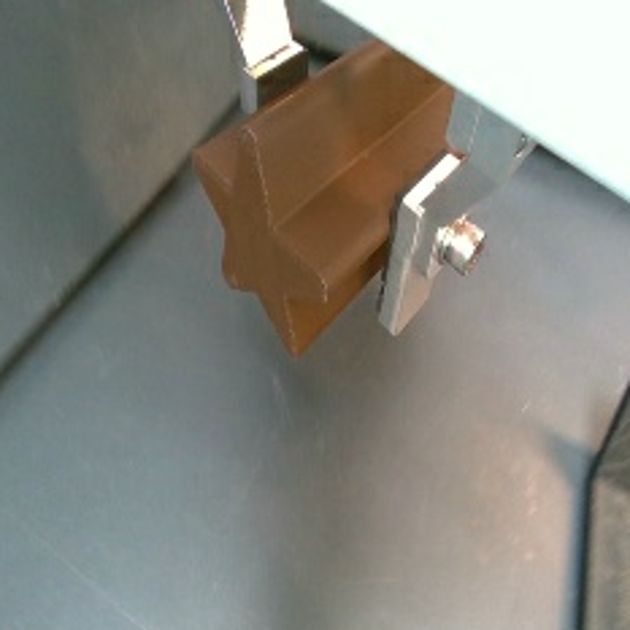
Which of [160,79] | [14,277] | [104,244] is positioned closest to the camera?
[14,277]

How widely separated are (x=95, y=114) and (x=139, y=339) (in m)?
0.078

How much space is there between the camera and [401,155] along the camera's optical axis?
13.1cm

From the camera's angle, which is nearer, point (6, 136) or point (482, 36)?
point (482, 36)

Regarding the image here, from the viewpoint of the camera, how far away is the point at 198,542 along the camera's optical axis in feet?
0.452

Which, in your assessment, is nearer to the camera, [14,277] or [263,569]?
[263,569]

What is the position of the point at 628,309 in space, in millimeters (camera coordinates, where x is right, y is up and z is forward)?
(148, 2, 200)

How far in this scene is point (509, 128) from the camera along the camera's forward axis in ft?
0.307

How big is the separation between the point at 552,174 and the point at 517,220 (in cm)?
4.4

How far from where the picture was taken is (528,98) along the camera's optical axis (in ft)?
0.217

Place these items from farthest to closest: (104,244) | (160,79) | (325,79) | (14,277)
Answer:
(160,79) > (104,244) > (14,277) > (325,79)

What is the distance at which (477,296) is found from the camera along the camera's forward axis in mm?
197

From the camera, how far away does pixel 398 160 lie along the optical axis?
130 millimetres

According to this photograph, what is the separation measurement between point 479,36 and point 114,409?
0.486 ft

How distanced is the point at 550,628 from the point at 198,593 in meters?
0.112

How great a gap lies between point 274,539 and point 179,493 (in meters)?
0.035

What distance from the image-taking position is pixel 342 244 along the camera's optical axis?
4.52 inches

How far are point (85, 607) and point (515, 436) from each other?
156mm

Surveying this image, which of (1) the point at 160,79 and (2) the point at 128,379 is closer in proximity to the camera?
(2) the point at 128,379

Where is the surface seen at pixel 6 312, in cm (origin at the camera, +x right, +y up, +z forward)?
(-11.6, 0.1, 15.5)

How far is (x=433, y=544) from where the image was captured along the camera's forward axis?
143 mm

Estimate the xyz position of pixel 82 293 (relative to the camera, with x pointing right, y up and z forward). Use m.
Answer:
(-0.101, 0.007, 0.181)

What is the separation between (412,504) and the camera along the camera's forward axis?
0.489ft
